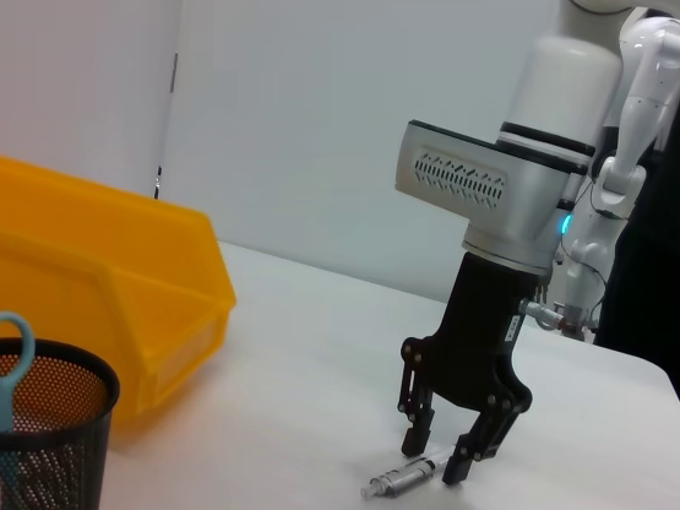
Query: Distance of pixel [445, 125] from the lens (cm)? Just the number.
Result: 81.1
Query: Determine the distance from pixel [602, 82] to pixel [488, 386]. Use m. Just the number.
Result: 0.185
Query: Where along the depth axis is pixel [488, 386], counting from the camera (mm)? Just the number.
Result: 450
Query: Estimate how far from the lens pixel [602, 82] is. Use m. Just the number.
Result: 0.417
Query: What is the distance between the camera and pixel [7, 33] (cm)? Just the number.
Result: 56.4
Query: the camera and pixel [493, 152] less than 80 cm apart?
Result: Yes.
